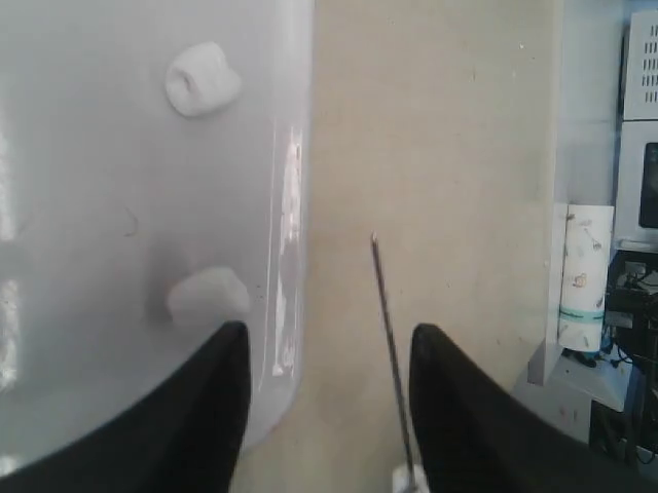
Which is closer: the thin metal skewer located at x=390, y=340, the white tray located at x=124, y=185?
The white tray

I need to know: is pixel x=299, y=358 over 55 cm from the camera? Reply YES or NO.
NO

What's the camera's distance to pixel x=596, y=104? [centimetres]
Approx. 104.4 cm

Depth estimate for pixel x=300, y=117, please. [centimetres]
Approx. 25.9 cm

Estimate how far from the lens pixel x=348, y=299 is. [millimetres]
Approx. 309 mm

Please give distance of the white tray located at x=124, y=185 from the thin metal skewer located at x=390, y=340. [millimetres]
Approx. 235 mm

